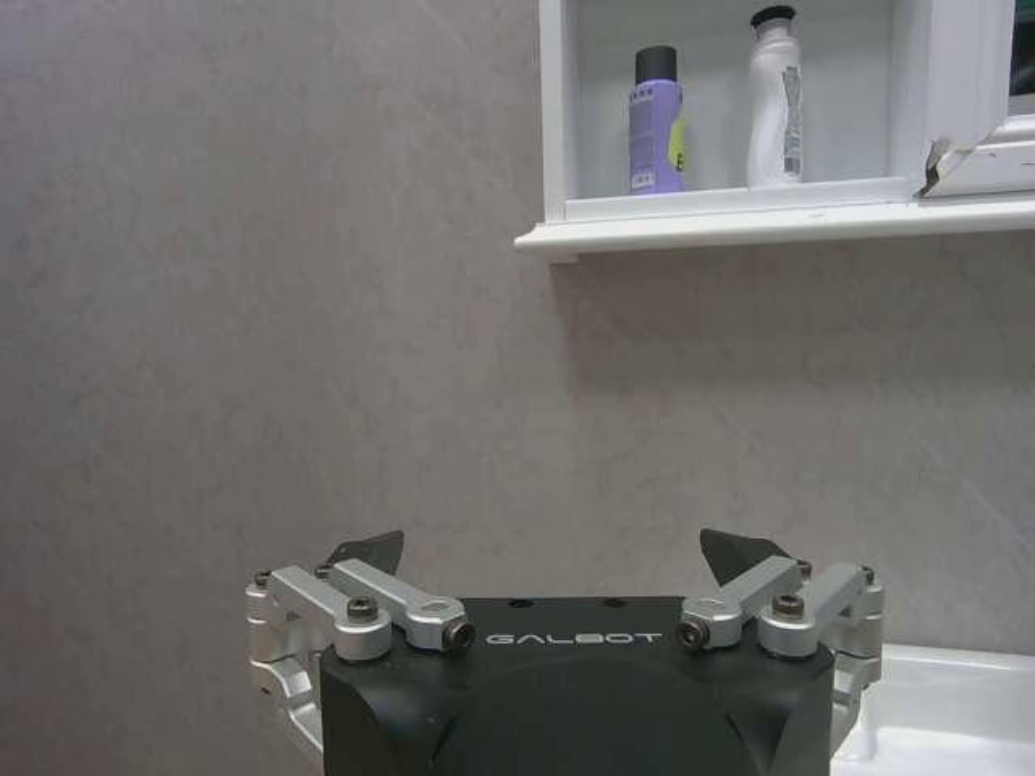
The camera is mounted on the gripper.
Can you estimate how wide the lilac bottle seen at [659, 122] actually is?
Answer: 3.4 cm.
how long the lilac bottle seen at [659, 122] is?
(A) 10.0 cm (B) 18.0 cm
Answer: A
Calculate the distance from the white bottle seen at [775, 101] to the lilac bottle seen at [659, 122].
(A) 7.9 cm (B) 3.9 cm
Answer: A
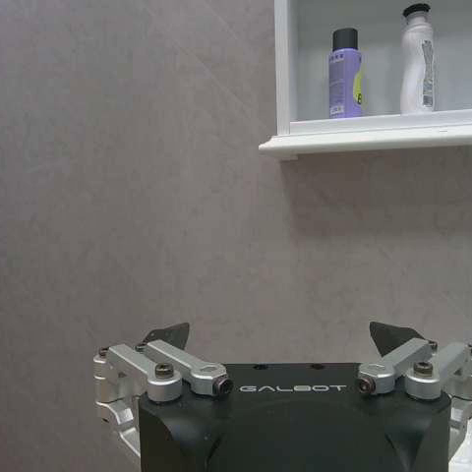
Can you estimate how wide the purple bottle seen at [346, 73] actually is?
(A) 2.1 cm (B) 0.8 cm (C) 1.3 cm (D) 3.4 cm
Answer: D
how long the purple bottle seen at [346, 73] is?
(A) 21.9 cm (B) 10.1 cm (C) 2.1 cm (D) 4.6 cm
Answer: B
Calculate the distance from the purple bottle seen at [346, 73] to the white bottle seen at [417, 60].
(A) 12.5 cm (B) 7.9 cm (C) 19.7 cm
Answer: B
